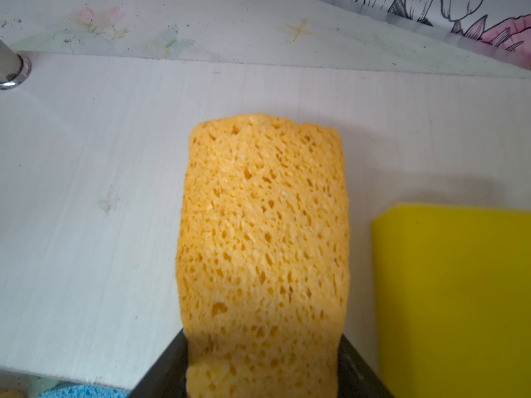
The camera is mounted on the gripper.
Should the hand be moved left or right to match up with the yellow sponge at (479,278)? right
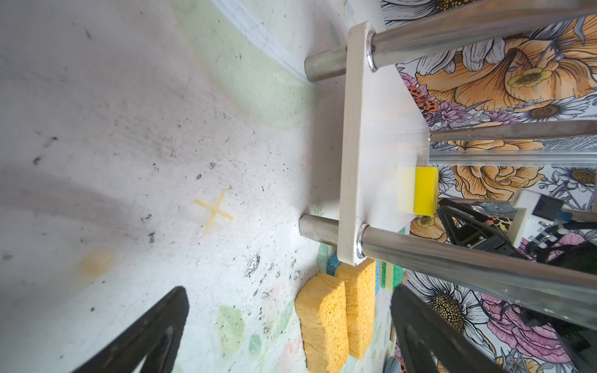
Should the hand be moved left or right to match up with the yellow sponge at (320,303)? right
